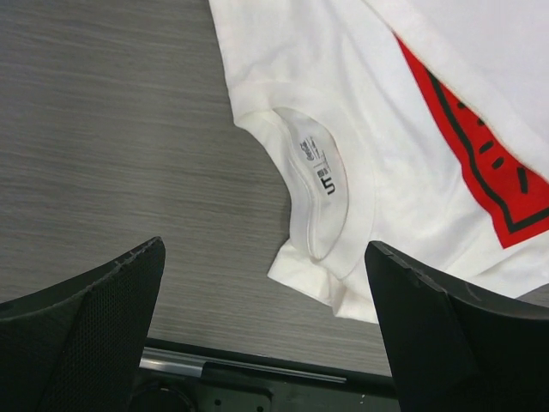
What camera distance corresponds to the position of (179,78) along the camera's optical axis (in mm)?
293

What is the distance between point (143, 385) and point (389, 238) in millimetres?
266

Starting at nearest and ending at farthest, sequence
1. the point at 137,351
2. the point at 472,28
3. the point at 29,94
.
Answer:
1. the point at 137,351
2. the point at 472,28
3. the point at 29,94

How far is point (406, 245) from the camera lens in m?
0.284

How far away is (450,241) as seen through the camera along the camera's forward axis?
279 millimetres

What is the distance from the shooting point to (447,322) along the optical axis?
8.5 cm

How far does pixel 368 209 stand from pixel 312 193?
0.050m

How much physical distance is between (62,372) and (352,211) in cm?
23.5

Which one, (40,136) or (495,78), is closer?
(495,78)

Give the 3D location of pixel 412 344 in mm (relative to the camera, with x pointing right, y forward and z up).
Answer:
(43, 106, -43)

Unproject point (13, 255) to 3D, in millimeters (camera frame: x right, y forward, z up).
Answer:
(-248, 315, -45)

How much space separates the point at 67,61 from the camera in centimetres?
29.6

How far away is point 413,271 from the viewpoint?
0.350 ft

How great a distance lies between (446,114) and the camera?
0.283 metres

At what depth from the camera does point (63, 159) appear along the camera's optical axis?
0.998 ft

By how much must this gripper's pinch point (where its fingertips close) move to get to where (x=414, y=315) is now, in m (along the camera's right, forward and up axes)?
(0.046, -0.046, -0.015)

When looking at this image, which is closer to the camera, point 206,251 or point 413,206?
point 413,206

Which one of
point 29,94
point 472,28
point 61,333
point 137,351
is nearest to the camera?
point 61,333

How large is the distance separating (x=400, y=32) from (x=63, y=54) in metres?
0.293

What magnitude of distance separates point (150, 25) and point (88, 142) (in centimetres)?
11.6

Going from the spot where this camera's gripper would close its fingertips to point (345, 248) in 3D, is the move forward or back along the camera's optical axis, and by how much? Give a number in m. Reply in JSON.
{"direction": "forward", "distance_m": 0.119}

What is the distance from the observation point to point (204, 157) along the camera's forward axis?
298 mm

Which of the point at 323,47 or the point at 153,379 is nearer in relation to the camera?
the point at 323,47

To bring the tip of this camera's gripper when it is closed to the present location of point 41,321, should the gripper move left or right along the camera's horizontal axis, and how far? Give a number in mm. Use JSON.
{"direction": "left", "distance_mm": 45}

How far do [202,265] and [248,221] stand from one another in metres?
0.060

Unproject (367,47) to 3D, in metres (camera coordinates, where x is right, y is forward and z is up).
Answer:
(0.077, 0.281, 0.134)

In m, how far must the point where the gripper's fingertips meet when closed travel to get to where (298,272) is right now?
0.160
